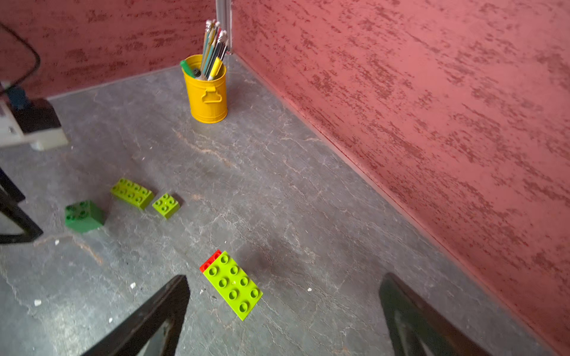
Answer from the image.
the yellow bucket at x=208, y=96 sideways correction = 17.0 centimetres left.
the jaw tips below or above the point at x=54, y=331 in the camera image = Above.
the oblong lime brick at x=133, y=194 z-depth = 36.2 centimetres.
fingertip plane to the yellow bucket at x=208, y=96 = 41.1 centimetres.
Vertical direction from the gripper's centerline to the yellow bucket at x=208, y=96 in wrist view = Up.
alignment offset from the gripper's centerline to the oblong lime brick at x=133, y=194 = 27.2 centimetres left, then 10.4 centimetres down.
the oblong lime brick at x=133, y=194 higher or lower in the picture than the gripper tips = Higher.
